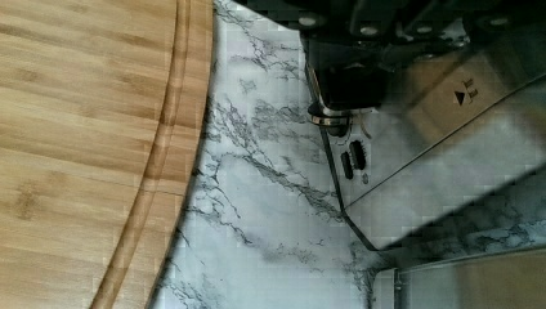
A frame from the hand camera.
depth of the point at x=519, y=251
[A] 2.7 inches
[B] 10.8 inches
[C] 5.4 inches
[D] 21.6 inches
[C] 5.4 inches

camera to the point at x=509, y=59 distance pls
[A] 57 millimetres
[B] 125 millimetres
[B] 125 millimetres

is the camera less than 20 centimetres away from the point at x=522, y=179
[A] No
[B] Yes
[B] Yes

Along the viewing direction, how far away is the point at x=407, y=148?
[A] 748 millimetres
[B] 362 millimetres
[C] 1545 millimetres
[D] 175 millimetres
[D] 175 millimetres

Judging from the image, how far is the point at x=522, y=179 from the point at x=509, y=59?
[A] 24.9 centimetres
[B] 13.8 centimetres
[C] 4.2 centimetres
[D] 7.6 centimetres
[C] 4.2 centimetres

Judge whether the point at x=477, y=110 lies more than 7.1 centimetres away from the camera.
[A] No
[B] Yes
[B] Yes

